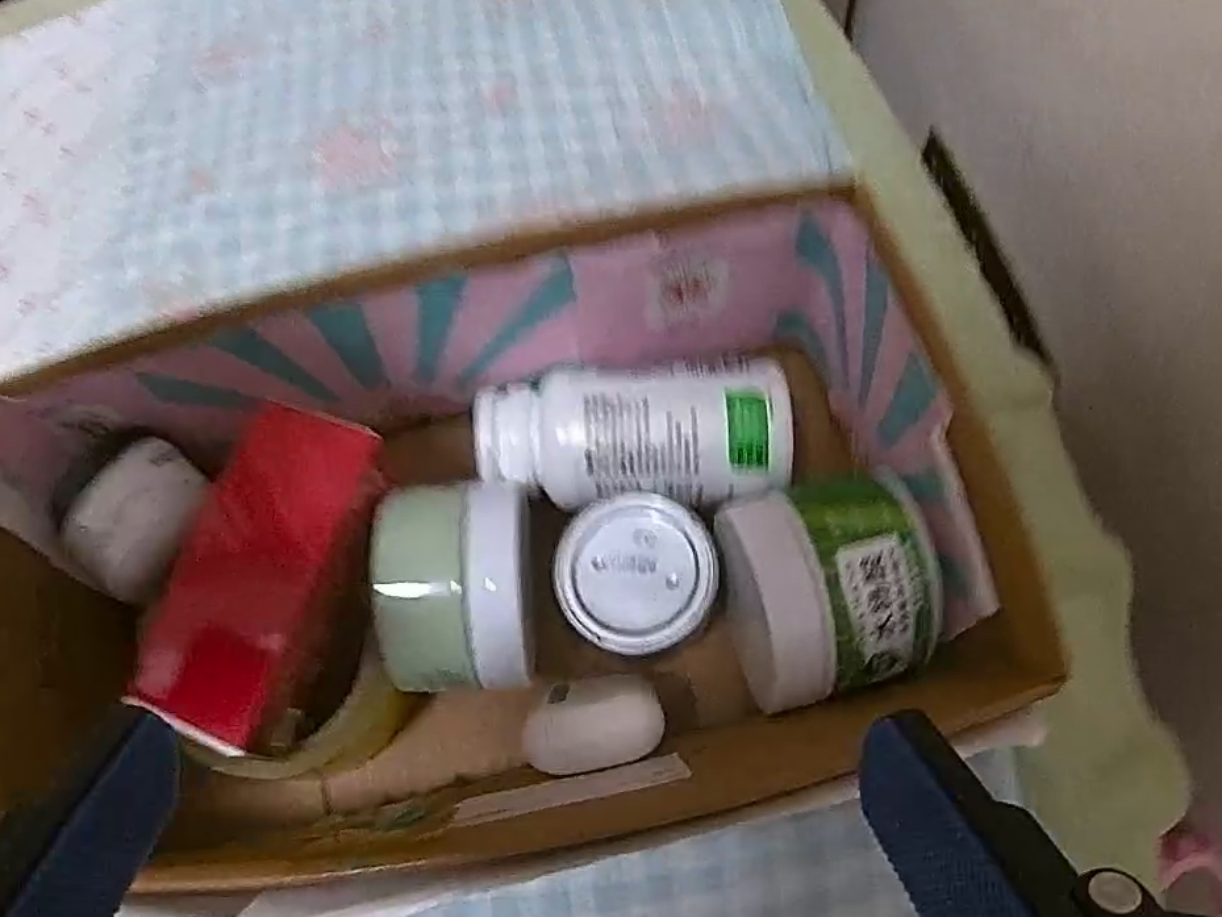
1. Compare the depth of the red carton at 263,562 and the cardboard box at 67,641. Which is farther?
the cardboard box
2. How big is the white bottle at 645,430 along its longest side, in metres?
0.107 m
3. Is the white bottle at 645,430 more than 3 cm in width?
yes
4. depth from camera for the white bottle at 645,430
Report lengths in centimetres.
25.7 cm
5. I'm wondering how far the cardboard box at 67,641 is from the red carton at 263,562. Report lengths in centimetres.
10.8 cm
